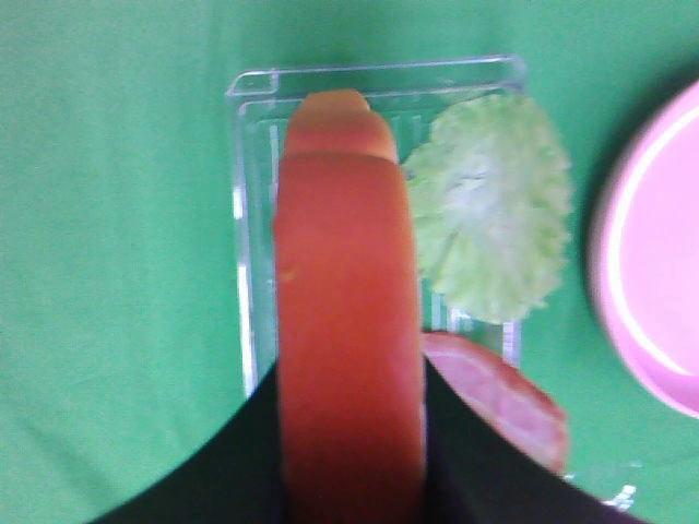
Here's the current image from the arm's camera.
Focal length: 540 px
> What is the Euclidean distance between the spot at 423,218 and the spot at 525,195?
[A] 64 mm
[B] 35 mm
[A] 64 mm
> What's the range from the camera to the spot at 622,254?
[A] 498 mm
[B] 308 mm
[B] 308 mm
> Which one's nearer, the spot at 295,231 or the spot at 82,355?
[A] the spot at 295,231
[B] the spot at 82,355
[A] the spot at 295,231
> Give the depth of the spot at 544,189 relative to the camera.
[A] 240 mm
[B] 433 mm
[A] 240 mm
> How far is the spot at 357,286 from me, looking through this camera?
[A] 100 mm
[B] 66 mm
[B] 66 mm
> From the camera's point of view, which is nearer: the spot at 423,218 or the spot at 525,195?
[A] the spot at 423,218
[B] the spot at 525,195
[B] the spot at 525,195
